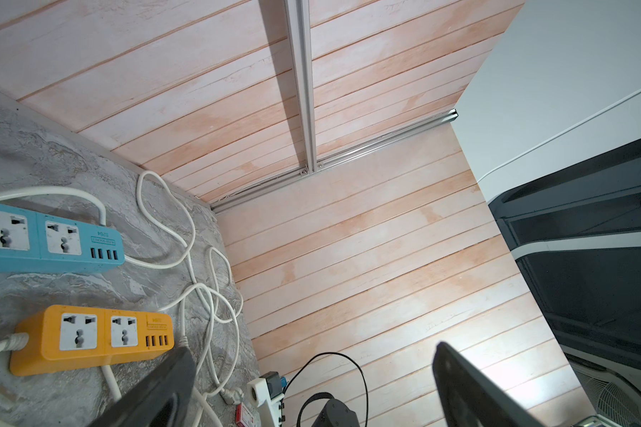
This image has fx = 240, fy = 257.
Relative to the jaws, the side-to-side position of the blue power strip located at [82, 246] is 10.5 in left.
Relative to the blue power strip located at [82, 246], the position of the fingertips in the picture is lower.
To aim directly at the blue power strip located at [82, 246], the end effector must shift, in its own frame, down.
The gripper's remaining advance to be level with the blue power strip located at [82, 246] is 6.7 in.
